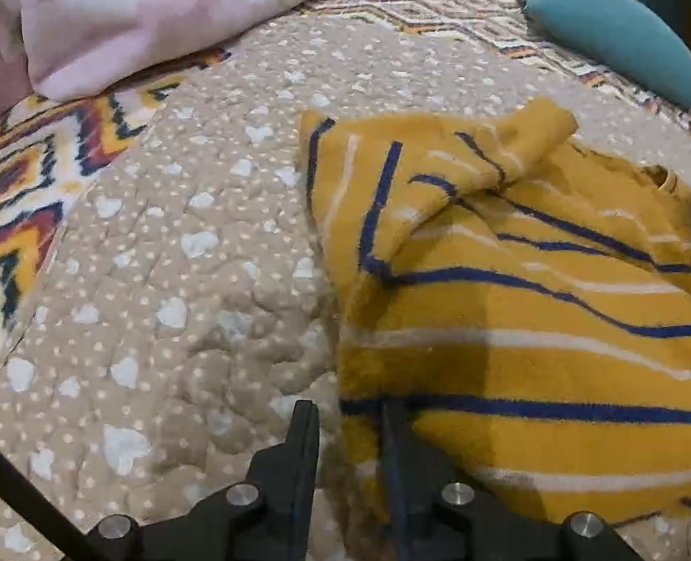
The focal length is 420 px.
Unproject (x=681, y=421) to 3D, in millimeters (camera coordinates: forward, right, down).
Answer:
(102, 113, 46)

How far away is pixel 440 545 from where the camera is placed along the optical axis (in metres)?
0.065

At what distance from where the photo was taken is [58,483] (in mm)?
105

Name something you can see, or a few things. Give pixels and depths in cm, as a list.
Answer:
- small mustard-yellow garment [561, 338]: 11.3 cm
- beige dotted quilt [191, 283]: 16.4 cm
- teal cushion [616, 36]: 51.1 cm

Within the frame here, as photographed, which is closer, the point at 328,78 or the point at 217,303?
the point at 217,303

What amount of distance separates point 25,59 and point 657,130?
0.677m

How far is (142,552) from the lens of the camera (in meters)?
0.060

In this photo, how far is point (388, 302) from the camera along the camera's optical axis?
0.413 ft

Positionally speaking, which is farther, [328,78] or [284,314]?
[328,78]

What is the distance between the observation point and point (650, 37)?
500mm

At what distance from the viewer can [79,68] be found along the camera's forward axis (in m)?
0.247

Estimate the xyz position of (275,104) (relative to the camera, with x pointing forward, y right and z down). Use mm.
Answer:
(263, -47, -119)

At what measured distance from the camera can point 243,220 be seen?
192 millimetres

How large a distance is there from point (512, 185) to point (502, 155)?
0.019 meters

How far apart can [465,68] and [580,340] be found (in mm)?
351

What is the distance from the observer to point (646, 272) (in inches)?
6.25

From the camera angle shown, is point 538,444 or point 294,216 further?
point 294,216

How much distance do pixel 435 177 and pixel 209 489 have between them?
135mm
